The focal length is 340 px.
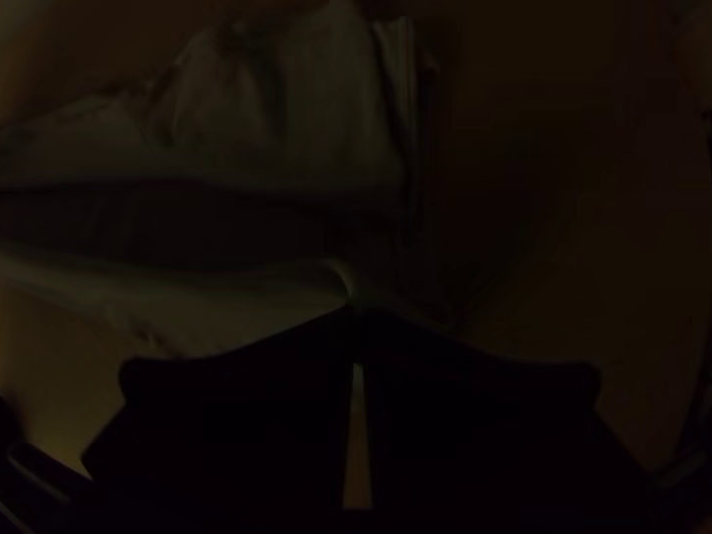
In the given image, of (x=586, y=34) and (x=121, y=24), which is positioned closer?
(x=586, y=34)

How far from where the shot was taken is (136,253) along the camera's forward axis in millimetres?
188

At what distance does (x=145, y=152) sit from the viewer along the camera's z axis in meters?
0.205

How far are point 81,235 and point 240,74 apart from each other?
0.593 feet

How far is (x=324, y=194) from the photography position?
0.196 m

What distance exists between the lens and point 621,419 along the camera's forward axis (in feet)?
0.685

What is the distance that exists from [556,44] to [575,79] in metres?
0.031

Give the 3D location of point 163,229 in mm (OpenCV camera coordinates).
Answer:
(-122, -20, 191)

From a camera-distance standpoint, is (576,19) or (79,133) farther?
(79,133)

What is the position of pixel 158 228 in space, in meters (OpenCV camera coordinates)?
(-0.126, -0.021, 0.190)

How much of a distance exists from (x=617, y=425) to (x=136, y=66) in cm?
52.6

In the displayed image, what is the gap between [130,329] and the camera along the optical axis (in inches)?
7.48

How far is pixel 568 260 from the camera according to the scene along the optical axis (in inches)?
7.90

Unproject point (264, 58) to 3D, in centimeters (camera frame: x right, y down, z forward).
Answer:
(-6.3, -14.0, 19.4)

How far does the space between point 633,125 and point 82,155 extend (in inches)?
18.02

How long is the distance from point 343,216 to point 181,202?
0.112 metres

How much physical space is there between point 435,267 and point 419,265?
0.047ft

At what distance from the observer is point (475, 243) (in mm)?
204

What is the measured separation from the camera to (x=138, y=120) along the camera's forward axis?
198 mm

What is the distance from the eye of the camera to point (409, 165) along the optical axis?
0.195m
